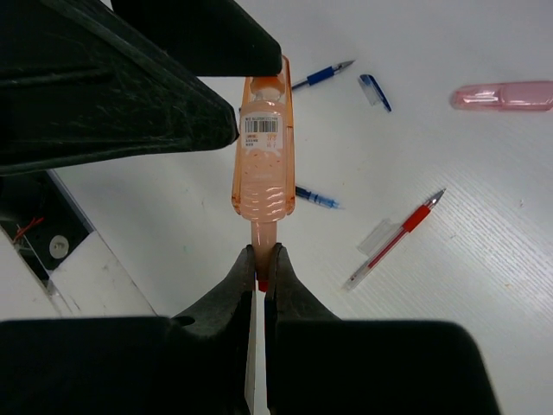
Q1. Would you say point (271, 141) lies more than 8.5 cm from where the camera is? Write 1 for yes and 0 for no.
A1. 1

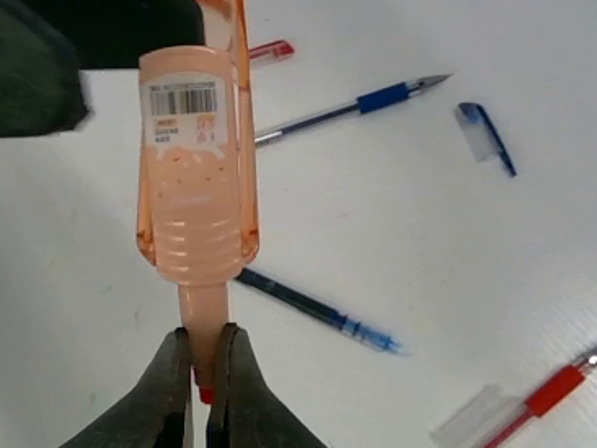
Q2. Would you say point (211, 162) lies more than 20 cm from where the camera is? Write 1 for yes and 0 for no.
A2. 0

